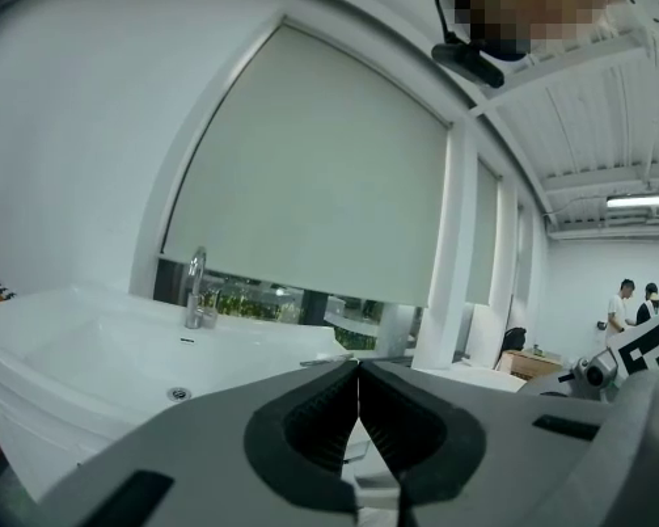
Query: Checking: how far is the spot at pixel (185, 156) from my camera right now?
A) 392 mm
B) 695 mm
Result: B) 695 mm
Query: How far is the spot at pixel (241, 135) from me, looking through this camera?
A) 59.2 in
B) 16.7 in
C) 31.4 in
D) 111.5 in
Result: C) 31.4 in
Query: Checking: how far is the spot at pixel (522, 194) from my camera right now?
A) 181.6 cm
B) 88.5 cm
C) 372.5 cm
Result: A) 181.6 cm
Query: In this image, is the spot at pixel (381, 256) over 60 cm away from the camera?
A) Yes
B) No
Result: A) Yes
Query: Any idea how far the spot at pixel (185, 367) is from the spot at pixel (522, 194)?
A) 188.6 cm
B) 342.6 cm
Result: B) 342.6 cm
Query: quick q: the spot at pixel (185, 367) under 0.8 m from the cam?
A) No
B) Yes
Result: B) Yes
